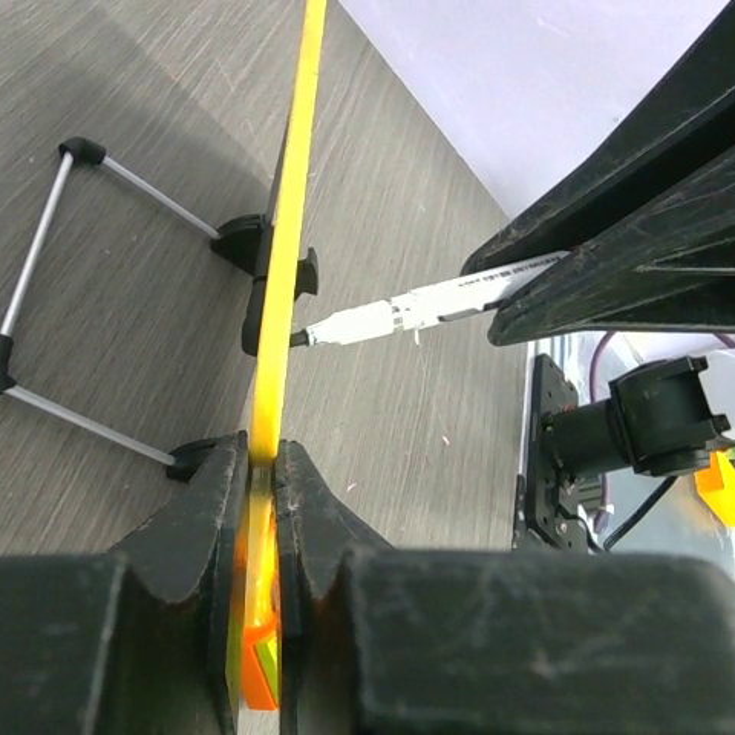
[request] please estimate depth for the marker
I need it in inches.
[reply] Depth: 6.3 inches.
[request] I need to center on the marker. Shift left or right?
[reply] It's right for the marker.
